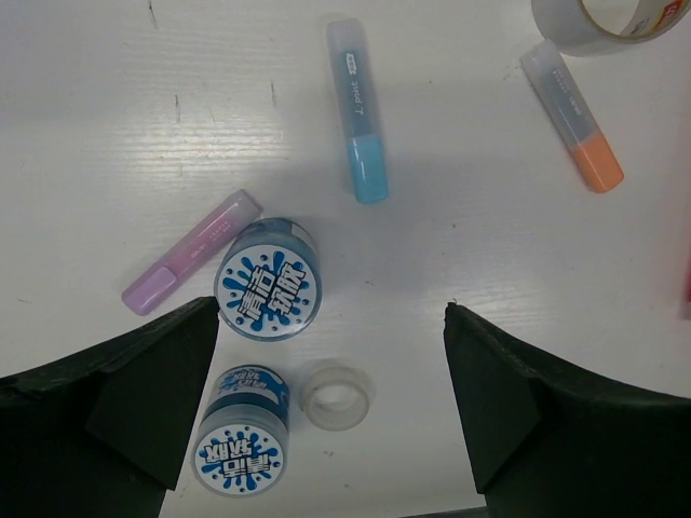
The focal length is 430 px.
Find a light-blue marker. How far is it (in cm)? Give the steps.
Position in the image: (349, 59)
Edge pixels: (343, 21), (374, 202)
Span in pixels = √((374 - 343)² + (202 - 21)²) = 184 px
True span ≈ 11.8 cm
Distance = focal length × true span / span in pixels = 430 × 11.8 / 184 = 27.6 cm
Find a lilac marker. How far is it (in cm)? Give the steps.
Position in the image: (239, 210)
Edge pixels: (130, 308), (250, 200)
Span in pixels = √((250 - 130)² + (308 - 200)²) = 161 px
True span ≈ 11.6 cm
Distance = focal length × true span / span in pixels = 430 × 11.6 / 161 = 31.0 cm
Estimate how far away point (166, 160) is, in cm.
28.9
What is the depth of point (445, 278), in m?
0.33
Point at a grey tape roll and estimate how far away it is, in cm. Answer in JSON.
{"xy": [565, 22], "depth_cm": 26.4}
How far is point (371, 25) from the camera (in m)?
0.28
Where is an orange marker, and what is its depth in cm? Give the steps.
Position in the image: (545, 69)
Edge pixels: (534, 49), (610, 189)
Span in pixels = √((610 - 534)² + (189 - 49)²) = 159 px
True span ≈ 11.5 cm
Distance = focal length × true span / span in pixels = 430 × 11.5 / 159 = 31.1 cm
